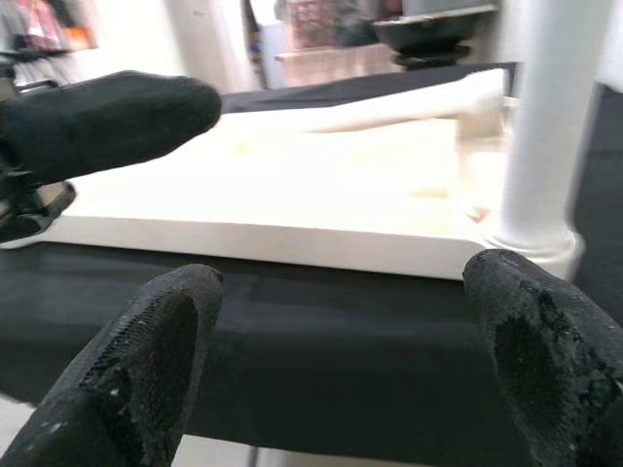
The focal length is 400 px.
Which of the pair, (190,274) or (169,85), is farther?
(169,85)

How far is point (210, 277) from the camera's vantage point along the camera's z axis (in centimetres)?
9.5

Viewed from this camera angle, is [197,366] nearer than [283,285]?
Yes

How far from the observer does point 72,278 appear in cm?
35.8

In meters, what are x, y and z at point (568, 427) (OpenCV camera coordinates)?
(0.040, 0.031, 0.063)

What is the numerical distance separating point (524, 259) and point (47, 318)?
0.356 m

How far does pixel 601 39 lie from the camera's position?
7.14 inches

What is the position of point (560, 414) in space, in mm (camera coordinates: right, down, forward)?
(40, 30, 64)

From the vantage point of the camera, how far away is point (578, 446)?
6.1 cm

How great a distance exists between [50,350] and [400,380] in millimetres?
272

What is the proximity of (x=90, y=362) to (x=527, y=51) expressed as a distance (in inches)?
8.81

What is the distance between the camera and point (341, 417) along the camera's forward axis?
28.2 cm

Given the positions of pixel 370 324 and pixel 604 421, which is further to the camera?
pixel 370 324

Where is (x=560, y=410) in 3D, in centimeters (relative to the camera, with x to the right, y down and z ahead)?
(4.0, 2.9, 6.4)

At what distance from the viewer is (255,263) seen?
337 millimetres

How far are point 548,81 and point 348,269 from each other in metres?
0.178

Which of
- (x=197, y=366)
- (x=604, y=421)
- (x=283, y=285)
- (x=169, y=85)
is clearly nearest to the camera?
(x=604, y=421)

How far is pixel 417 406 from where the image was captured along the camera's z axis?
10.22 inches

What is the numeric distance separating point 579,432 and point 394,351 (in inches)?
7.93

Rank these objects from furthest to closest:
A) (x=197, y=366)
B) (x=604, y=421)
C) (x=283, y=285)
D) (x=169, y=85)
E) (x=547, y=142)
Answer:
(x=283, y=285)
(x=547, y=142)
(x=169, y=85)
(x=197, y=366)
(x=604, y=421)

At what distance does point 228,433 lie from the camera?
1.040 ft

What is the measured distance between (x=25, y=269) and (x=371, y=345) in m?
0.342

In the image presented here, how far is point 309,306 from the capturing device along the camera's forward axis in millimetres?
289
